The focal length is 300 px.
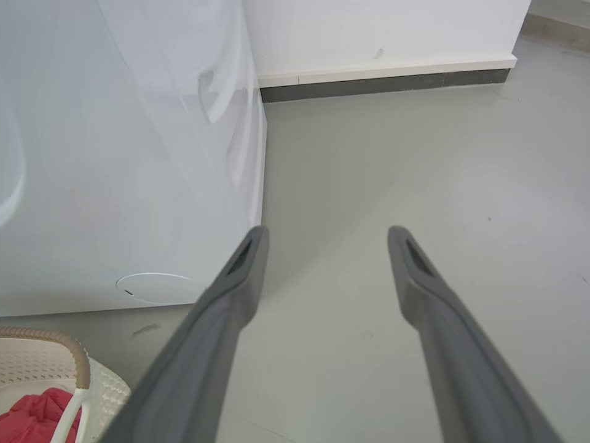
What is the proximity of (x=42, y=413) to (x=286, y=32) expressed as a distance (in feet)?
2.720

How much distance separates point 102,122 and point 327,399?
0.407 meters

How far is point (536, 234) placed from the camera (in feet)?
1.667

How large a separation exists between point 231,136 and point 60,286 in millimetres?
302

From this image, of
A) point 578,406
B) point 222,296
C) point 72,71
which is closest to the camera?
point 222,296

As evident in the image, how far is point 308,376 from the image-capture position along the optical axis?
0.432m

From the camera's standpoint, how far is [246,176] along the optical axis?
19.92 inches

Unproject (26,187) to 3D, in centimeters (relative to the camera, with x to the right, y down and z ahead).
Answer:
(-22.8, -2.9, 27.1)

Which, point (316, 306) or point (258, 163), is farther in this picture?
point (258, 163)

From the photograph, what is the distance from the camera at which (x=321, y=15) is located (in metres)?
0.685

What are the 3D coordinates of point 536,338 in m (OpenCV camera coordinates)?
(0.355, 0.173, 0.409)

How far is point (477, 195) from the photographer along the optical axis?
1.902 ft

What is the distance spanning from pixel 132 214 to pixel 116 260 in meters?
0.101

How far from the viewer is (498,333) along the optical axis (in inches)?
16.64

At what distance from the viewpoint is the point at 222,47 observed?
16.63 inches

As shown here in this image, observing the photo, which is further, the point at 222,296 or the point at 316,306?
the point at 316,306

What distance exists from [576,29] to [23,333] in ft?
4.957

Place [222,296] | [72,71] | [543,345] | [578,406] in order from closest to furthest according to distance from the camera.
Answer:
[222,296] → [72,71] → [578,406] → [543,345]

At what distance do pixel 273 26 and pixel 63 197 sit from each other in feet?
2.077

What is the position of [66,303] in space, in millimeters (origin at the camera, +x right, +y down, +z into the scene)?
(-335, 120, 469)

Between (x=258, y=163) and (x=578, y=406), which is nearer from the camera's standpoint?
(x=578, y=406)

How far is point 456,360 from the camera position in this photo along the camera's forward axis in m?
0.063

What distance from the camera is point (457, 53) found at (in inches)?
28.79
